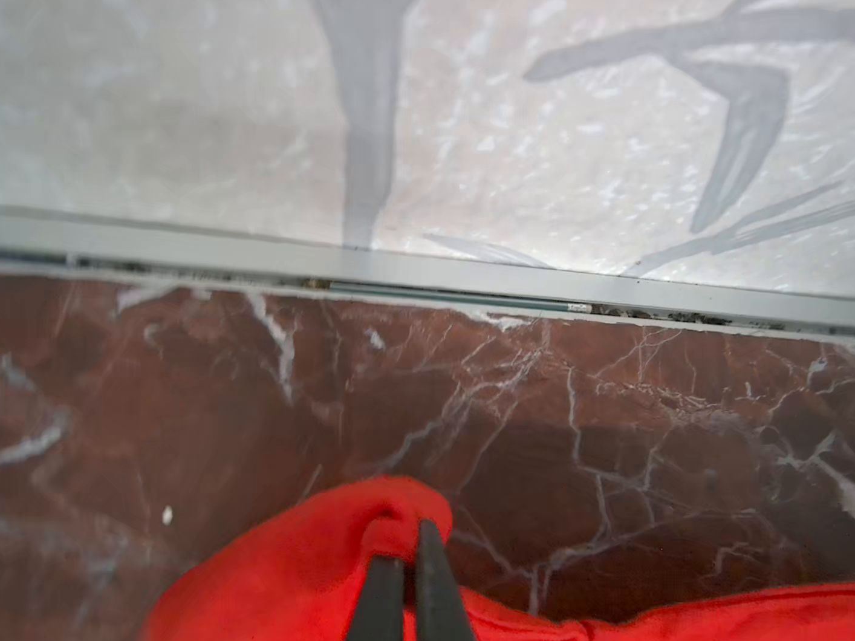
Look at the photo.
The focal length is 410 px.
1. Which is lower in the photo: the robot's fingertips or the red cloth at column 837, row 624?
the red cloth at column 837, row 624
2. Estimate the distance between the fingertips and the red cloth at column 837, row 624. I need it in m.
0.248
